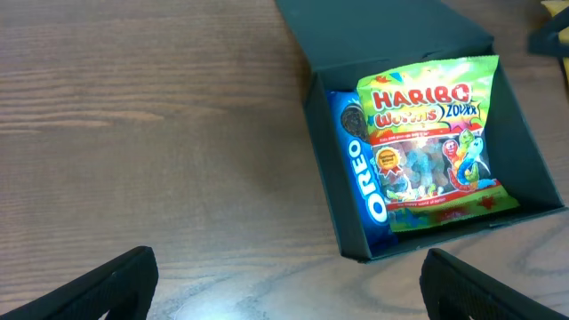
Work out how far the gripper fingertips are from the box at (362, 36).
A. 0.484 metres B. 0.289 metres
B
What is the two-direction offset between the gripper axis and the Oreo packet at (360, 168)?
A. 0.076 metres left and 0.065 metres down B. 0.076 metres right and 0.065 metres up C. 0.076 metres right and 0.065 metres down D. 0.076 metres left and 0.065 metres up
C
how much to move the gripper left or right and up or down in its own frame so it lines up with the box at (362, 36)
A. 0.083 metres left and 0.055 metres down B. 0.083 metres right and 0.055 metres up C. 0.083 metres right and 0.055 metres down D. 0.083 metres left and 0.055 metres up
B
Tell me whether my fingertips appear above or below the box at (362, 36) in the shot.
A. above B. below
B
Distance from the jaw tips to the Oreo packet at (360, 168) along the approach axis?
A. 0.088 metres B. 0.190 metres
B
